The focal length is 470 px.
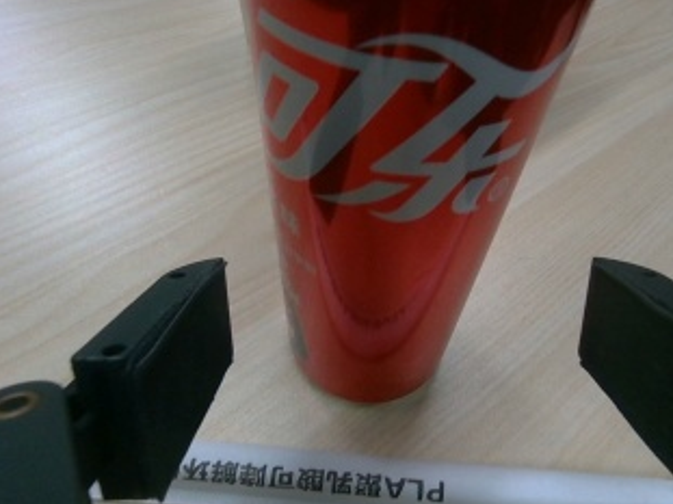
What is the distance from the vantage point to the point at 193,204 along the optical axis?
8.58 inches

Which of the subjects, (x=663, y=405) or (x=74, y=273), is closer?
(x=663, y=405)

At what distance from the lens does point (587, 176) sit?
0.237 m

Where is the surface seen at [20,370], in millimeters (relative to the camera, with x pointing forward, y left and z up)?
(168, 108, -41)

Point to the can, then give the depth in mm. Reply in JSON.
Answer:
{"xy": [390, 189], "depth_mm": 83}

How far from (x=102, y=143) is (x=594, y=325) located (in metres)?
0.237

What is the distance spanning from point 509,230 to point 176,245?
14.8 centimetres

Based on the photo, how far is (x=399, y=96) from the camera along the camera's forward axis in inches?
2.69

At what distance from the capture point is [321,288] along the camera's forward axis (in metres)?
0.114

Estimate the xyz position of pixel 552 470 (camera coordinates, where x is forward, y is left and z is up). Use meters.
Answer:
(0.147, -0.071, -0.071)

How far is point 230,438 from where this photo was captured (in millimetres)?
154

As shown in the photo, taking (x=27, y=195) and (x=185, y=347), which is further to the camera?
(x=27, y=195)

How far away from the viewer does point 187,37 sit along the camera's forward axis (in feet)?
1.015

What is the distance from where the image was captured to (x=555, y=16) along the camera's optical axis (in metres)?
0.062

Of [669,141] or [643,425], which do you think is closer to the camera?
[643,425]

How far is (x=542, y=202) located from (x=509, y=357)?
0.296 feet

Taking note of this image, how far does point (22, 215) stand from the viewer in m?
0.212

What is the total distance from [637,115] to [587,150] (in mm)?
58
